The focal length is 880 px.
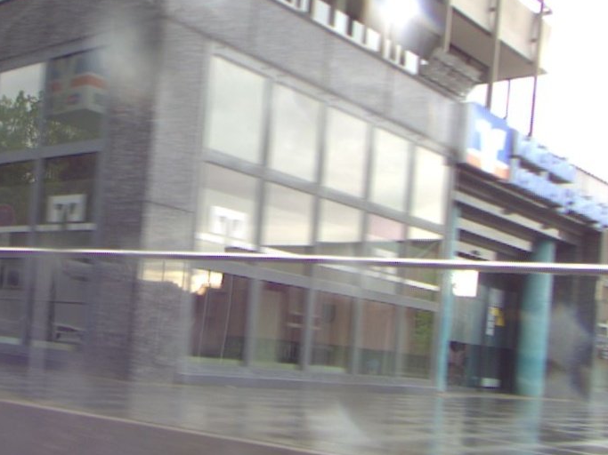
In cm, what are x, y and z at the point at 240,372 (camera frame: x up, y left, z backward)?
(-142, 63, -894)

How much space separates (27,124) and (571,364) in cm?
1184

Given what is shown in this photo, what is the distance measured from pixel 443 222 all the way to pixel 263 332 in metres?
3.63

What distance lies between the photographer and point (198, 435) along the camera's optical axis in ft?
14.3

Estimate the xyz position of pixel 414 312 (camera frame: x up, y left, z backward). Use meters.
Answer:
(-1.14, -1.46, -12.58)

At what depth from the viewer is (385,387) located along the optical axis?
11.2 metres

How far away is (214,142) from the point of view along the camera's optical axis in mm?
8624

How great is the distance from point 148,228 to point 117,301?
2.35 feet

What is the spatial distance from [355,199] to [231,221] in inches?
88.6

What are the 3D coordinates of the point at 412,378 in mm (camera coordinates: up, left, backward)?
(-1991, -1438, -12431)

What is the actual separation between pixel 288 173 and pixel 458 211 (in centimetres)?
485

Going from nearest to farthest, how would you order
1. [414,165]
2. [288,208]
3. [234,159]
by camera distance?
[234,159] → [414,165] → [288,208]

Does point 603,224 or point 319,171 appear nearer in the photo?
point 319,171

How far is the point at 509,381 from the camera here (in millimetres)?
17036

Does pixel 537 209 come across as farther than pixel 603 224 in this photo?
No

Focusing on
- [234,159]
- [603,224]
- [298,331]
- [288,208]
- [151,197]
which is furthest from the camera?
[603,224]

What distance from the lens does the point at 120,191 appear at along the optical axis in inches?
317

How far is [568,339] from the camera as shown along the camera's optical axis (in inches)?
682

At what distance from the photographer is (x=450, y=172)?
1266 centimetres

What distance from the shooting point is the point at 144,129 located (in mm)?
8037

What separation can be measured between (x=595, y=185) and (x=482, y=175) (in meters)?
4.61

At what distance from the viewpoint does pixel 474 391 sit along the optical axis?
15.9 m

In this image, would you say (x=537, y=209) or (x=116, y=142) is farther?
(x=537, y=209)
